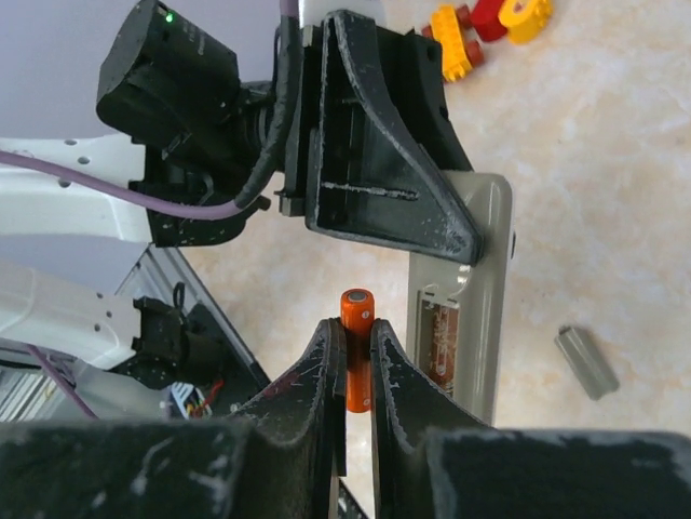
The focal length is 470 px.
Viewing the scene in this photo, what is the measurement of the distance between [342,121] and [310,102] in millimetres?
21

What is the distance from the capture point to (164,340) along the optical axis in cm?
52.8

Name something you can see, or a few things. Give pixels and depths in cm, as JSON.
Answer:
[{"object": "remote", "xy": [478, 271], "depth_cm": 19.7}, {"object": "small grey cover", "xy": [585, 364], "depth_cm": 36.7}, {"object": "orange battery", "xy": [356, 314], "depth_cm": 13.5}]

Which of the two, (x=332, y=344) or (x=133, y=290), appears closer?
(x=332, y=344)

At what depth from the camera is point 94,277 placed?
2.632 feet

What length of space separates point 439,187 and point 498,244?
0.034 metres

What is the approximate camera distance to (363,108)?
213 millimetres

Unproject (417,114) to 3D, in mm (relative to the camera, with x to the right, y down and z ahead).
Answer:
(36, -72, 231)

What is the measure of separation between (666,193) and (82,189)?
0.442m

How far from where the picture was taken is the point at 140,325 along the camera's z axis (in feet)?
1.687

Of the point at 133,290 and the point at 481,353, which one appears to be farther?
the point at 133,290

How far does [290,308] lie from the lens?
58.5 centimetres

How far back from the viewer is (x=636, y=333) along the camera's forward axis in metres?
0.355

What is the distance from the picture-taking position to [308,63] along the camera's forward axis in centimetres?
22.1

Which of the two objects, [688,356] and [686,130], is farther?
[686,130]

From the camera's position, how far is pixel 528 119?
1.558ft

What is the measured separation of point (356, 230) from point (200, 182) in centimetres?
14.1

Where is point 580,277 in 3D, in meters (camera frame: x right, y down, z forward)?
(0.205, 0.016, 0.394)
